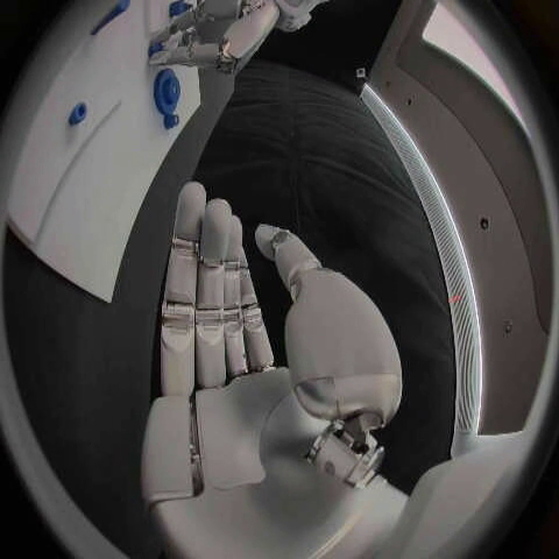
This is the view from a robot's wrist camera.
Estimate depth: point (x=246, y=171). [centimetres] Digits only.
74.5
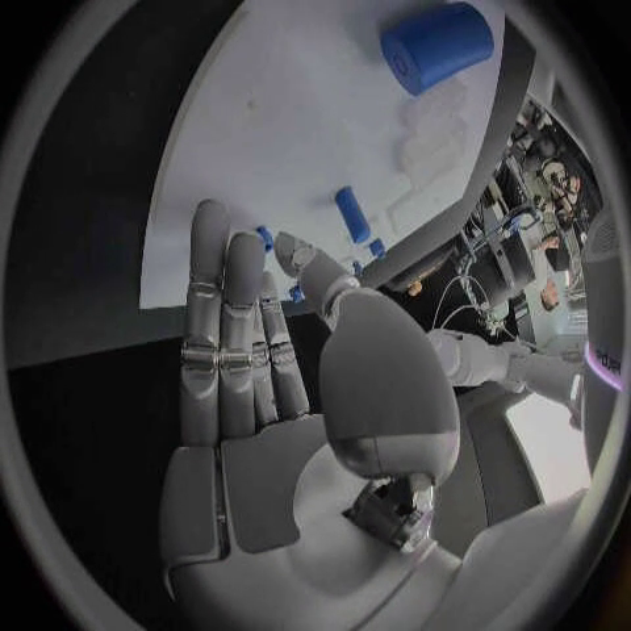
Estimate depth: point (x=360, y=128). [centimetres] Digits only.
8.7
